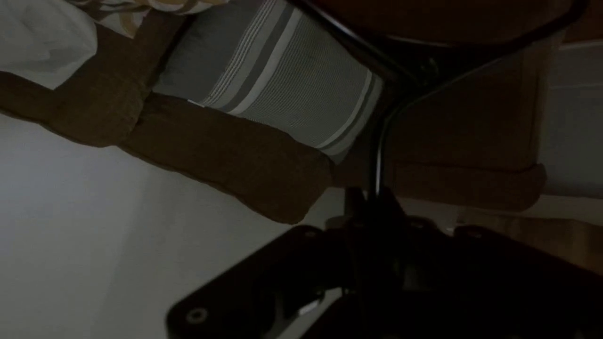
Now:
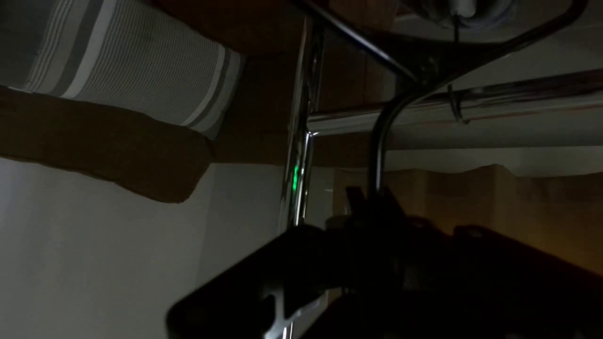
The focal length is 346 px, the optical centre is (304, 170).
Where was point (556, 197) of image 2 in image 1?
out of view
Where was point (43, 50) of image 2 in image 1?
[229, 67]
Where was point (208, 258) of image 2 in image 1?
hidden
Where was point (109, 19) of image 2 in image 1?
[288, 39]
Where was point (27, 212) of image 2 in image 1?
[156, 217]
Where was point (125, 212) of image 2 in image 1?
[234, 226]
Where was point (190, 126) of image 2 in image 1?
[323, 149]
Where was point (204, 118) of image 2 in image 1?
[339, 142]
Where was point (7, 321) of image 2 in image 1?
[126, 322]
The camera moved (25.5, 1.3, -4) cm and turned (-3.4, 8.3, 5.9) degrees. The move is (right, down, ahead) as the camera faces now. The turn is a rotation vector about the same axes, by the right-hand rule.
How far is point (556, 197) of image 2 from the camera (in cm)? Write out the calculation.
Same point in image 1: out of view, so can't triangulate
Depth ~ 95.1 cm
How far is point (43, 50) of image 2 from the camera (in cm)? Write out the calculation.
Same point in image 1: (229, 67)
Lens distortion: small
Without the rotation = (229, 67) rotated by (3.4, -8.3, -5.9) degrees = (160, 50)
Parallax in x = 160 - 43 = 117 px
Pixels from centre = 160 - 304 = -144 px
Depth = (focal length * move right - pixels from centre * move ahead) / parallax = (346 * 25.5 - (-144) * (-4)) / 117 = (8823 - 576) / 117 = 8247 / 117 = 70.5 cm
